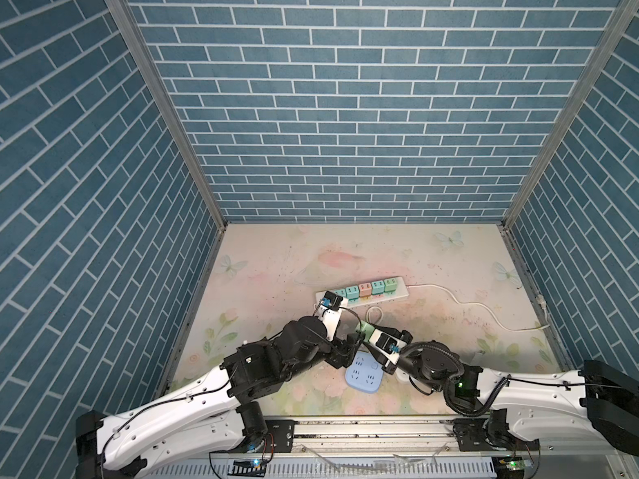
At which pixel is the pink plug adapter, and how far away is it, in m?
(365, 289), 0.950 m
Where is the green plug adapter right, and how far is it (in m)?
(390, 285), 0.966 m
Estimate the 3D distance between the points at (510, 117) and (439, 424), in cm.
91.9
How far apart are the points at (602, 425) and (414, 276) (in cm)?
67.7
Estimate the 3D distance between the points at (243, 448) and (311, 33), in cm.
99.4
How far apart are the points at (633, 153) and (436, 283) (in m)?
0.616
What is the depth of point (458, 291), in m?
1.039
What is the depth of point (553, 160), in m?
1.012
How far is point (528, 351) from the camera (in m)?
0.907
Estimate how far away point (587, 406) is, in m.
0.443
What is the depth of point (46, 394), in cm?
55.0
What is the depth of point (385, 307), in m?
0.981
